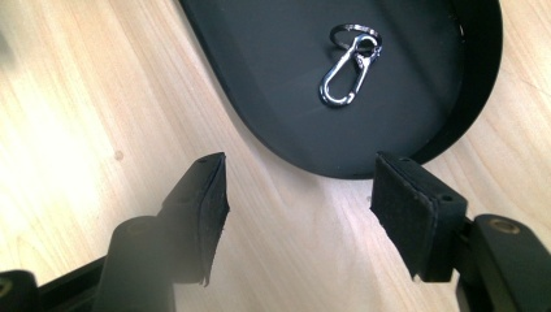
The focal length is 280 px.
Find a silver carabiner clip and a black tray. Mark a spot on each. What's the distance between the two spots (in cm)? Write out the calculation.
Silver carabiner clip: at (355, 52), depth ≈ 17.8 cm
Black tray: at (272, 52), depth ≈ 18.1 cm
Difference across the image ≈ 5.3 cm
Depth difference = 18.1 − 17.8 = 0.3 cm
Distance = √(difference across the image² + depth difference²) = √(5.3² + 0.3²) = 5.3 cm
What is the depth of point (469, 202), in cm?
17.9
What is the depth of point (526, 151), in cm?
17.9
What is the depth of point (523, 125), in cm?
18.0
